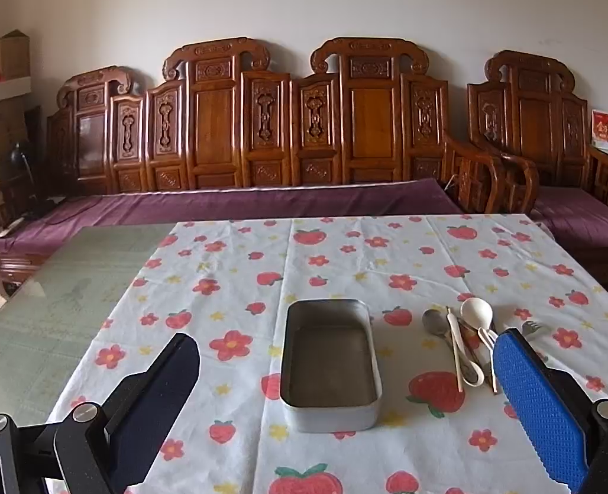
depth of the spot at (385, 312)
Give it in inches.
24.1 in
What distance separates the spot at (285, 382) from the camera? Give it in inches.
18.0 in
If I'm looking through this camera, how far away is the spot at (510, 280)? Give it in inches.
25.8 in
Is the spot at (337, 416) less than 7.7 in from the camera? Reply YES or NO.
NO
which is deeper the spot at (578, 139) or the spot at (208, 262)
the spot at (578, 139)
